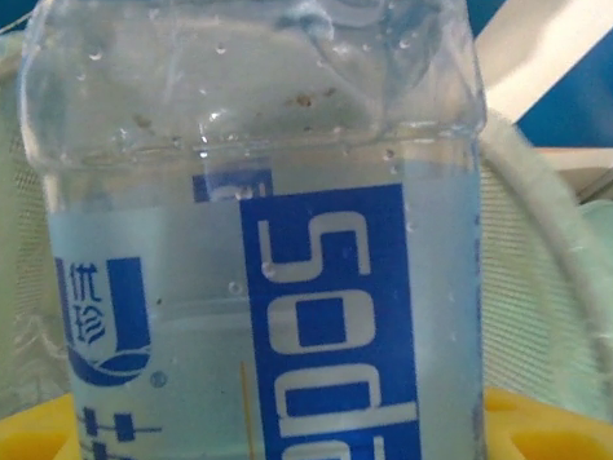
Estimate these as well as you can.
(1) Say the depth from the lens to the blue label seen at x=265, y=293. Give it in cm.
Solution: Estimated at 5.5 centimetres.
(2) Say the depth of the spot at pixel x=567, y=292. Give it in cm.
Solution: Estimated at 21.4 centimetres.
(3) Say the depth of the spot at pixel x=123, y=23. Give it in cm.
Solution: Estimated at 6.3 centimetres.
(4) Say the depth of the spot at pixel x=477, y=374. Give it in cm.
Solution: Estimated at 6.4 centimetres.
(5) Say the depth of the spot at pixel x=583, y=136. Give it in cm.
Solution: Estimated at 56.2 centimetres.
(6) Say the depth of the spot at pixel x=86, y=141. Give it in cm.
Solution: Estimated at 6.1 centimetres.
